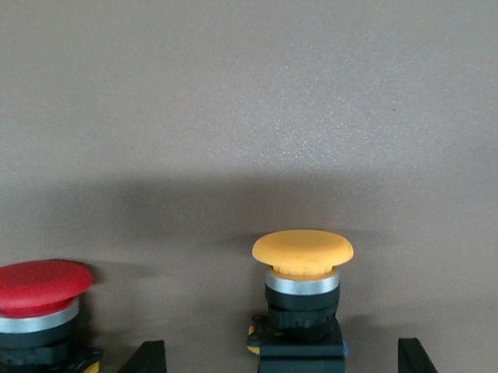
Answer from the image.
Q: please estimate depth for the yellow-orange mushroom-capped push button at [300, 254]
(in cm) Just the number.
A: 15.4
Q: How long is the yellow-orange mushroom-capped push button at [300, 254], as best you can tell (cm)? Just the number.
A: 4.0
